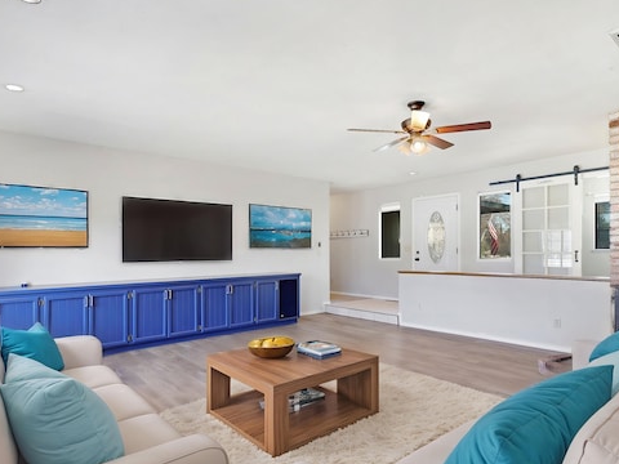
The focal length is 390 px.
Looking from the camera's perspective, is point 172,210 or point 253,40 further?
point 172,210

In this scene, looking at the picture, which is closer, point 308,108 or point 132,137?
point 308,108

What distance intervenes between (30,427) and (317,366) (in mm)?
1595

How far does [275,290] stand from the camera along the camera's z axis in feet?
20.0

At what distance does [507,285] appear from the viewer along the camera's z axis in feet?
15.7

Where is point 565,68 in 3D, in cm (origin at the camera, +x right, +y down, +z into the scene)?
(192, -122, 288)

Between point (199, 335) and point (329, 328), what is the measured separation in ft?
6.00

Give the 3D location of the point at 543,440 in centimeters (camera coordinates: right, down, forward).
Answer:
(48, 43, 77)

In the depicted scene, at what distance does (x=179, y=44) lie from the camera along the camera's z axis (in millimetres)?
2667

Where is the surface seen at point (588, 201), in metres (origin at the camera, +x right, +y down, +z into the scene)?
(4.23, -0.46, 5.74)

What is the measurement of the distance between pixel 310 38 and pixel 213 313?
12.9 feet

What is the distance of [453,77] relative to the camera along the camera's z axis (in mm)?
3059

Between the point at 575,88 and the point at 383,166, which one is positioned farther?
the point at 383,166

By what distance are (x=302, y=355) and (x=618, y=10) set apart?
2863 millimetres

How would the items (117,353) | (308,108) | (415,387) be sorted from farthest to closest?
1. (117,353)
2. (308,108)
3. (415,387)

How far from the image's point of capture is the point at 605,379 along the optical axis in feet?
3.35

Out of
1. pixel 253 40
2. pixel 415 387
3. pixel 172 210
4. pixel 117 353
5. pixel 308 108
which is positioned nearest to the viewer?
pixel 253 40

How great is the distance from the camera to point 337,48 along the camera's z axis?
2.67 meters

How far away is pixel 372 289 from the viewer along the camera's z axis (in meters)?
8.49

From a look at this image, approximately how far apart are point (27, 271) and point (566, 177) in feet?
23.3

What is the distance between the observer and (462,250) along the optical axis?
22.6ft

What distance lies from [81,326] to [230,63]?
3347mm

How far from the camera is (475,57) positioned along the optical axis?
8.98 feet
